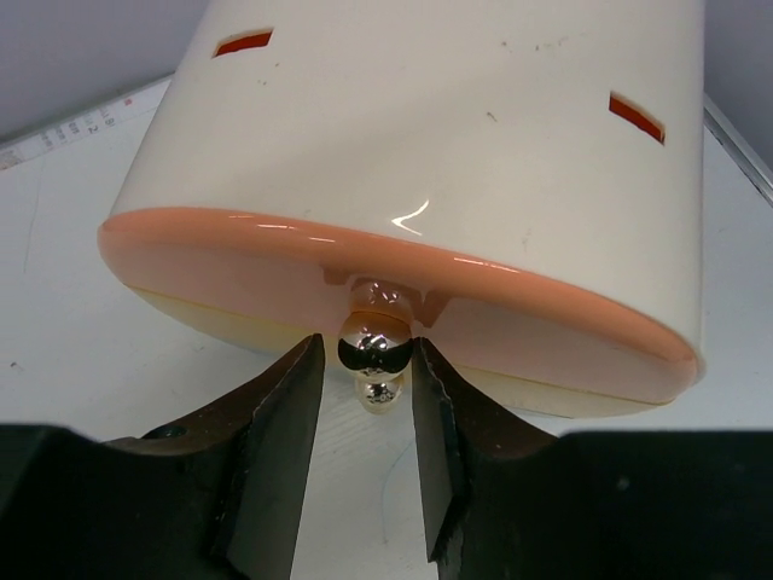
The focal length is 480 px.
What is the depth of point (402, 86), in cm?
11.8
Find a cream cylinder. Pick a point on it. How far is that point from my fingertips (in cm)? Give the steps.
Where the fingertips would meet: at (366, 350), depth ≈ 14.9 cm
Cream cylinder: at (487, 162), depth ≈ 11.2 cm
Ahead = object depth − fingertip depth = 11.2 − 14.9 = -3.7 cm
Right of the fingertips ≈ 3.0 cm
Down from the fingertips ≈ -4.8 cm
Total distance = √(ahead² + right² + down²) = √((-3.7)² + 3.0² + (-4.8)²) = 6.8 cm
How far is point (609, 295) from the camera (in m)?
0.113
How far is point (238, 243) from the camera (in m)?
0.114
